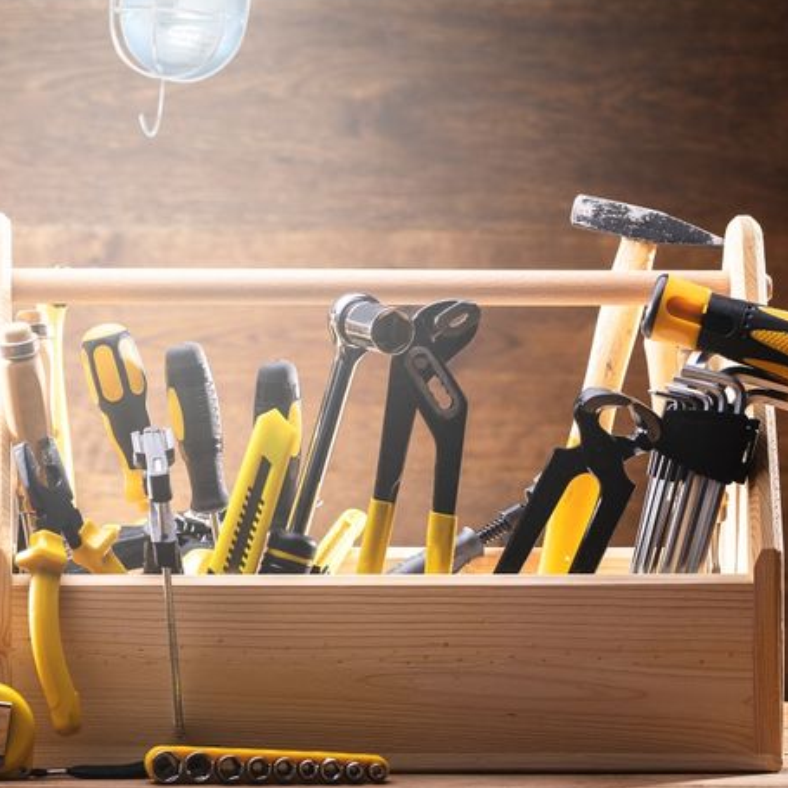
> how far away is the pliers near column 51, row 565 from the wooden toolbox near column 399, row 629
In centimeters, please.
19.9 cm
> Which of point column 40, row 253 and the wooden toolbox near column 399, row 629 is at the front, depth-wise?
the wooden toolbox near column 399, row 629
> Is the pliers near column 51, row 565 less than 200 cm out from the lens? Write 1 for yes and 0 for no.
1
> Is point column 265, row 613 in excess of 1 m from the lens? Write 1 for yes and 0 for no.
1
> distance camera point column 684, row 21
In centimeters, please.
202.9 cm
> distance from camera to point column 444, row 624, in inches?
53.6 in
